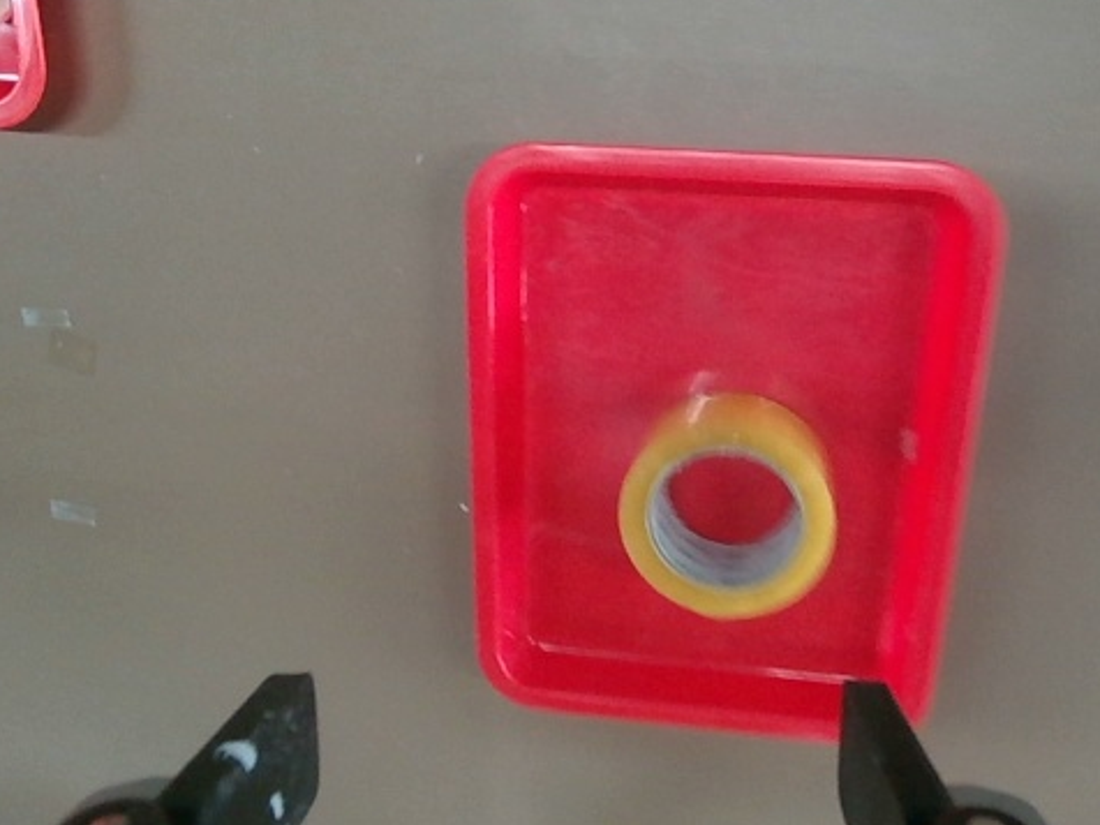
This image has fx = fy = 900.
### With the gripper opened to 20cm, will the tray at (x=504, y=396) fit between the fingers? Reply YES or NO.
NO.

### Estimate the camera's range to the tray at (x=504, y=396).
49.5cm.

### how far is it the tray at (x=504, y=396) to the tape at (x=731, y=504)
14.4cm.

